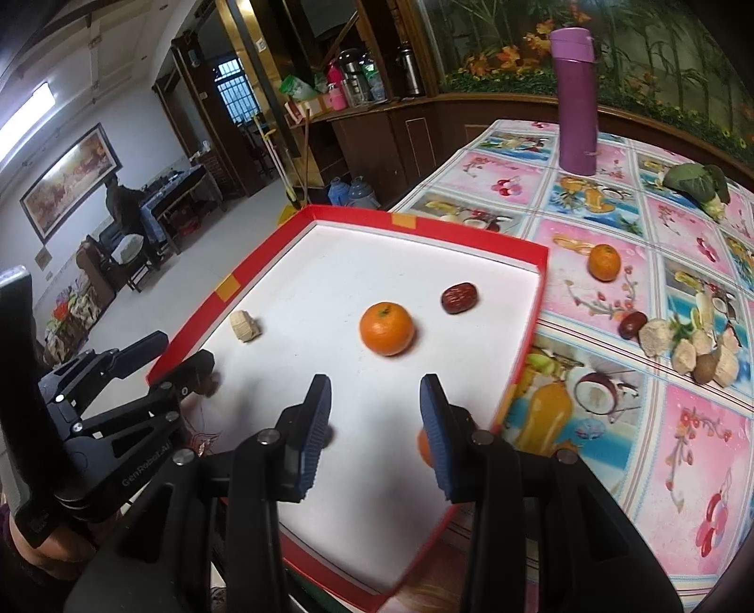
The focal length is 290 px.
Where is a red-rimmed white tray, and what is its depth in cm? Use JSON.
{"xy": [471, 238], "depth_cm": 23.4}
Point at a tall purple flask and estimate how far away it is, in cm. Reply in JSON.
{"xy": [576, 101], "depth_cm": 23.5}
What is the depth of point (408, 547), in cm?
11.4
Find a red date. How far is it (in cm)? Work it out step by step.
Pixel: (460, 297)
Edge pixels: (454, 285), (465, 311)
Apparent size = sqrt((465 - 454)^2 + (311 - 285)^2) = 28 px
Actual size ≈ 2.0 cm
Distance = focal length * actual size / apparent size = 290 * 2.0 / 28 = 20.7 cm
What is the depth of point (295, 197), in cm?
221.3
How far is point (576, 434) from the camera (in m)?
0.129
